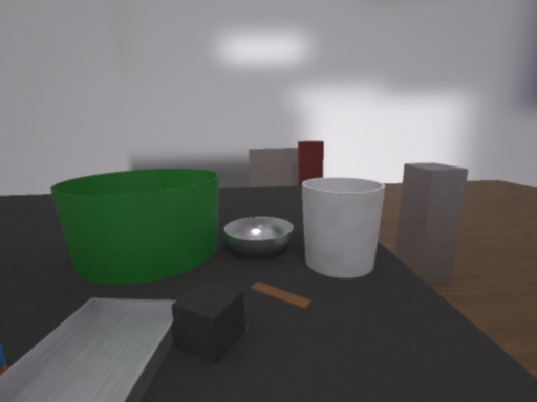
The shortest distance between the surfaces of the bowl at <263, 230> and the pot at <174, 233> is 0.5 in.
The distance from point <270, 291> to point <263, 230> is 6.2 in.
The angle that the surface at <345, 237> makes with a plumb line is 3 degrees.
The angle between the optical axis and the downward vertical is 76 degrees.
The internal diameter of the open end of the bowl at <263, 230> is 3.7 in.
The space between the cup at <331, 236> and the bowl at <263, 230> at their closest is 0.8 in.
